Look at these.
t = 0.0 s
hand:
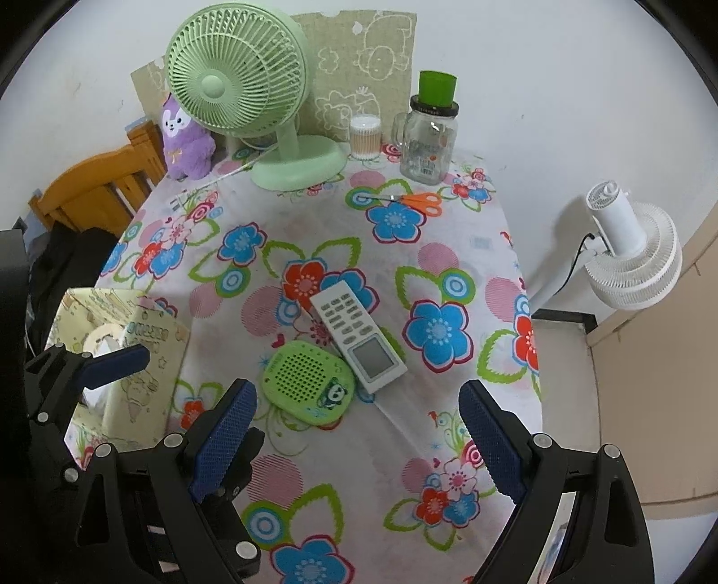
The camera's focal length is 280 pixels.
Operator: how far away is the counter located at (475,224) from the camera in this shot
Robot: about 370 millimeters
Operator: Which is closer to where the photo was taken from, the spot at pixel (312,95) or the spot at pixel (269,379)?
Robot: the spot at pixel (269,379)
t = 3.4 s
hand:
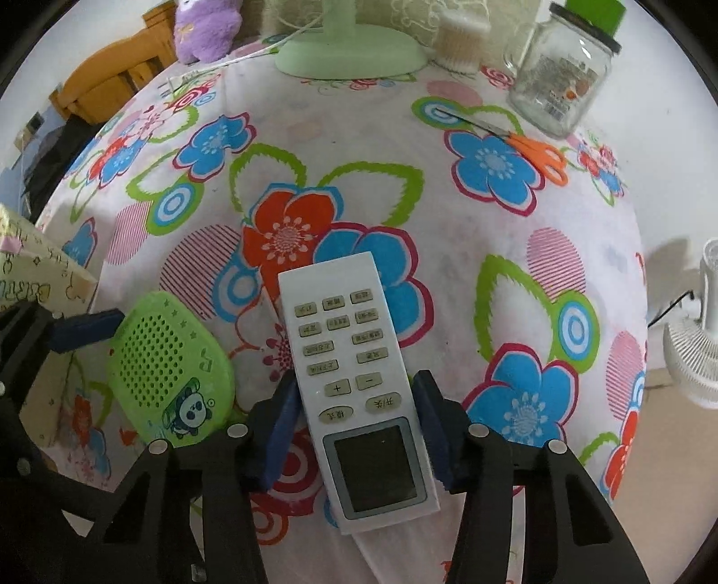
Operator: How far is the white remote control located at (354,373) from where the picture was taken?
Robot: about 107 millimeters
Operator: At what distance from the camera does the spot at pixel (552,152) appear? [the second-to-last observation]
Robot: about 418 millimeters
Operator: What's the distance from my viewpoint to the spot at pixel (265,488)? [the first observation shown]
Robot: about 216 millimeters
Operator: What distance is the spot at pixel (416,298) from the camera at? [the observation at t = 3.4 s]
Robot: about 135 millimeters
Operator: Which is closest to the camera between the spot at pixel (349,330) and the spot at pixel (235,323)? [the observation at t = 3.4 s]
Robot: the spot at pixel (349,330)
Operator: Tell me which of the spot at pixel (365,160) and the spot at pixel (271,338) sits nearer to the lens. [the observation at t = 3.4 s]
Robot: the spot at pixel (271,338)
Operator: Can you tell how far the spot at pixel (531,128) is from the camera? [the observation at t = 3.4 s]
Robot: about 185 millimeters
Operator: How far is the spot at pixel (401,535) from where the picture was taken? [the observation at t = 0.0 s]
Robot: about 192 millimeters
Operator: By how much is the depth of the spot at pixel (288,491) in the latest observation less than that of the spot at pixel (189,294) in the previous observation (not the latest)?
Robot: 215 millimeters
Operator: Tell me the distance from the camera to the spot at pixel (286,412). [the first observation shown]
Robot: about 255 millimeters
